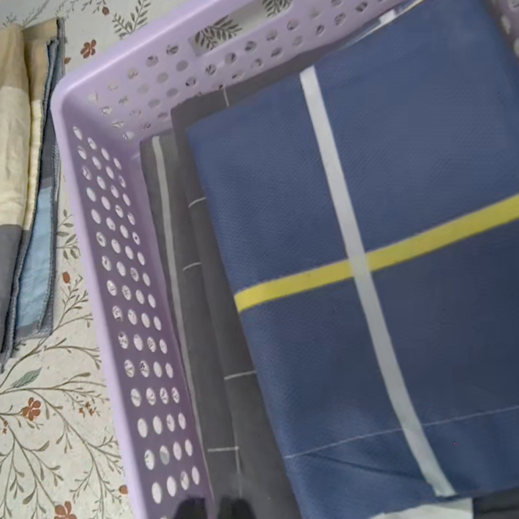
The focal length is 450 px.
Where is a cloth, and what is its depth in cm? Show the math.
Pixel: (516, 310)
Endpoints: (355, 44), (497, 490)
Span in the image = √((497 − 355)² + (490 − 44)²) = 468 px
Real span ≈ 20.9 cm
Distance from the camera = focal length × real span / span in the image = 450 × 20.9 / 468 = 20.1 cm
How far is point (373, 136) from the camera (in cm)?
23.1
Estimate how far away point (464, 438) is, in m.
0.196
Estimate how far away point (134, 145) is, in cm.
33.6
